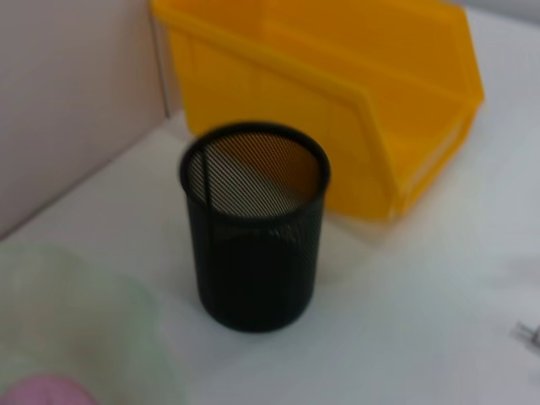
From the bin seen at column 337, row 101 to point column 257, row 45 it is 0.065 m.
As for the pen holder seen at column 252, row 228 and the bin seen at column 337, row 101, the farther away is the bin.
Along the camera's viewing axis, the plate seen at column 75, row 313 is 0.295 m out.
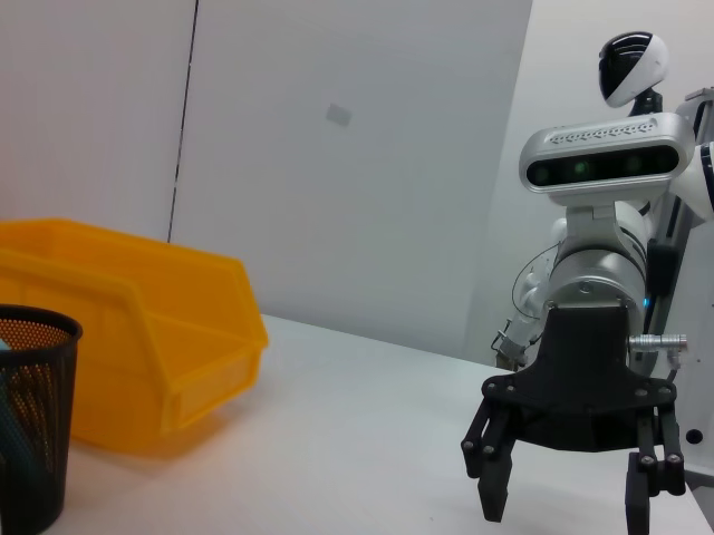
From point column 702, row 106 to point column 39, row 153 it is 1.767 m.
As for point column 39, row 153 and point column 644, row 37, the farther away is point column 644, row 37.
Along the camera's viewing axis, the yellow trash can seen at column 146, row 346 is 0.415 m out.
